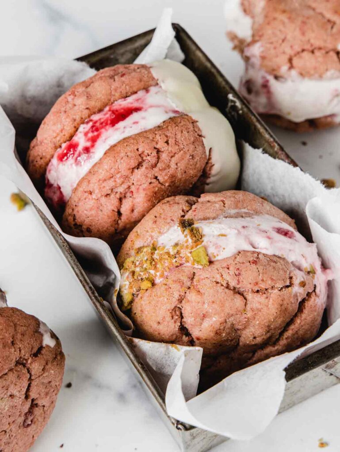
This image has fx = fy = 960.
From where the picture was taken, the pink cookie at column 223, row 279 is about 0.335 m away.
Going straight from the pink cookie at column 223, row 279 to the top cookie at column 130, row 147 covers 0.064 m.
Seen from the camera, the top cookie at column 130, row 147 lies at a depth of 0.361 m.
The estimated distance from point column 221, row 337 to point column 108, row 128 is 0.092 m.
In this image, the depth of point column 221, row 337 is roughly 0.337 m.
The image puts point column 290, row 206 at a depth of 0.384 m.
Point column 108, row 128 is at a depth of 0.368 m.
